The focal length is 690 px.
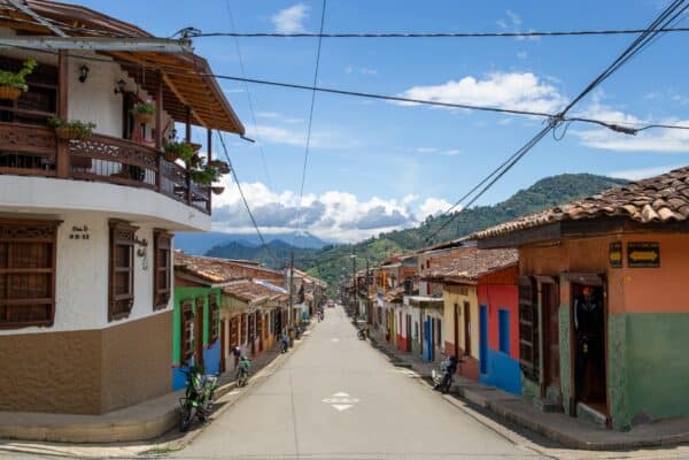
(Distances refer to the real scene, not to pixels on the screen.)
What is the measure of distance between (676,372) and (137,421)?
332 inches

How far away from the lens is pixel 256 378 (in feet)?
77.8

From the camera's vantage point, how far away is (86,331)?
11477mm

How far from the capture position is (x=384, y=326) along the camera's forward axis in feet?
188

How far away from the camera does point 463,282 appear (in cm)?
1903

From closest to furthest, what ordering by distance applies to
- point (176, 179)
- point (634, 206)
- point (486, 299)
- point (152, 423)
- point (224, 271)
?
point (634, 206), point (152, 423), point (176, 179), point (486, 299), point (224, 271)

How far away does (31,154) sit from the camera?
35.8 ft

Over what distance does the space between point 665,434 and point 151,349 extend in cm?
1023

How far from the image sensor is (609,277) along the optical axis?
1020 centimetres

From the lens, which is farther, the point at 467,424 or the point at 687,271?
the point at 467,424

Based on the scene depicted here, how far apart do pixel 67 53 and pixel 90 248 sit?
320 cm

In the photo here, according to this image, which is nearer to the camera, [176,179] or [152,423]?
[152,423]

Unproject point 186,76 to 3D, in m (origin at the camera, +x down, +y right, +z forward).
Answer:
(-2.97, -3.06, 13.29)

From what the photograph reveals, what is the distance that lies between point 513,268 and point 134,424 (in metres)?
9.63

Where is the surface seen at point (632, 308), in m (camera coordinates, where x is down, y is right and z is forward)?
(1.12, 4.11, 9.81)

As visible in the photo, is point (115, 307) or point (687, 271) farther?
point (115, 307)

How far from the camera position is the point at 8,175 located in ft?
33.3

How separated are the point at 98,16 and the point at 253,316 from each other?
2475 centimetres

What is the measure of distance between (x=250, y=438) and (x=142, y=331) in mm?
4058

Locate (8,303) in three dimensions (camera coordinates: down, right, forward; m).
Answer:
(1.14, -5.27, 10.77)

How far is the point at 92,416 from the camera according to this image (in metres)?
11.5

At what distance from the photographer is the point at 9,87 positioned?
10.1 meters

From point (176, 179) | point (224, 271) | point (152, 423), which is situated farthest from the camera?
point (224, 271)
